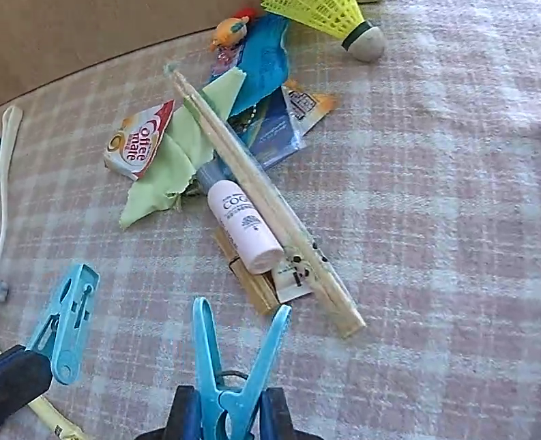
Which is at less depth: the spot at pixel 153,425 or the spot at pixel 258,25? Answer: The spot at pixel 153,425.
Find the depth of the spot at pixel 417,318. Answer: 18.9 cm.
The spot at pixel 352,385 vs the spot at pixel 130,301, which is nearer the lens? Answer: The spot at pixel 352,385.
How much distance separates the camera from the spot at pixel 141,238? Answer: 26.4 cm.
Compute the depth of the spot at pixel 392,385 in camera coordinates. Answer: 18.0 cm.
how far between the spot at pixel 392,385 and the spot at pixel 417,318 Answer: 3.4 cm.
